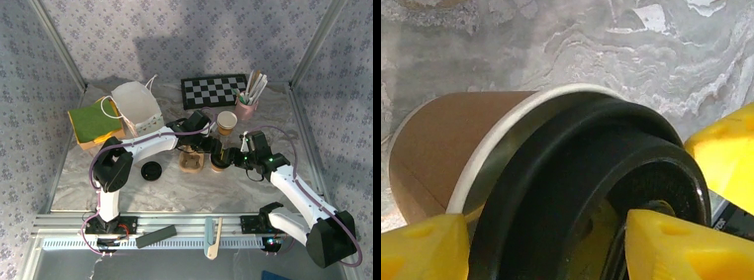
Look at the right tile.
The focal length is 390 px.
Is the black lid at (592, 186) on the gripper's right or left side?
right
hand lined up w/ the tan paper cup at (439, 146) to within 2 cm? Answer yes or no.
no
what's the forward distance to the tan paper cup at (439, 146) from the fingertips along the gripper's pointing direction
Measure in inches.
1.5 in
